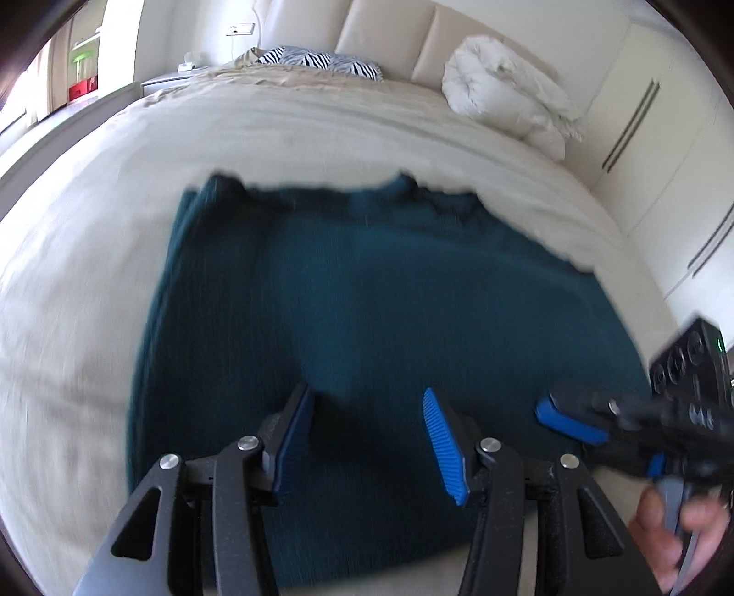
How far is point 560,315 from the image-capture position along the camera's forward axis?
0.203 m

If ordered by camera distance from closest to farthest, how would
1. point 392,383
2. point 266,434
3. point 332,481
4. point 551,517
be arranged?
point 551,517 → point 266,434 → point 332,481 → point 392,383

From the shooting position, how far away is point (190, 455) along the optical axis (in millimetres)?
86

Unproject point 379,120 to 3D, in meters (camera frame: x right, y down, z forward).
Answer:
(0.023, -0.378, 0.454)

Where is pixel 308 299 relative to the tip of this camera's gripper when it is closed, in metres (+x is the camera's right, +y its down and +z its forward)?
(-0.031, -0.042, 0.014)

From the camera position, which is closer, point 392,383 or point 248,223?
point 392,383

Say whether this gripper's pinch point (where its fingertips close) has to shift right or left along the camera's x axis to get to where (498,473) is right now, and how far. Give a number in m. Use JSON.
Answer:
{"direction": "right", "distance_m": 0.035}

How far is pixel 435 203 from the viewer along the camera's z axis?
255mm

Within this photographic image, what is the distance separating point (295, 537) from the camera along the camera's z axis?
82 millimetres

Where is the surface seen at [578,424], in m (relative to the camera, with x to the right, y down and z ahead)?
(0.134, 0.071, 0.130)

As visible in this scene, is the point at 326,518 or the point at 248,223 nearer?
the point at 326,518

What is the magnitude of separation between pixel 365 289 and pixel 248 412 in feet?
0.299

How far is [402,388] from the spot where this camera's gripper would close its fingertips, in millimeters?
17

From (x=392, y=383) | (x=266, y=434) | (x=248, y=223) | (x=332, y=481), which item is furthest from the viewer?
(x=248, y=223)

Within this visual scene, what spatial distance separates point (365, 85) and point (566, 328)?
1.007 metres

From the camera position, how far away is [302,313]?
139mm

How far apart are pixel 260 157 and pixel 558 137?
1.346 meters

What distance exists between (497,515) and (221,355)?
12.0cm

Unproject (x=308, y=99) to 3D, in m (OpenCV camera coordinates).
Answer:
(-0.125, -0.452, 0.454)

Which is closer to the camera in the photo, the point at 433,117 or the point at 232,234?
the point at 232,234

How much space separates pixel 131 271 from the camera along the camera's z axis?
12.9 cm

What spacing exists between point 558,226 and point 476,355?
1.364 feet

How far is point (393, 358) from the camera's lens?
139 mm

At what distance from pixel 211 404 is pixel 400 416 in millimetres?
85

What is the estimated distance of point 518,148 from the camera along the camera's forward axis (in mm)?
778

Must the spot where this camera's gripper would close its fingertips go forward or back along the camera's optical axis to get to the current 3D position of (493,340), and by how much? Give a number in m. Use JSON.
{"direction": "forward", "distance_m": 0.033}

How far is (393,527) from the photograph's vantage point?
9.3cm
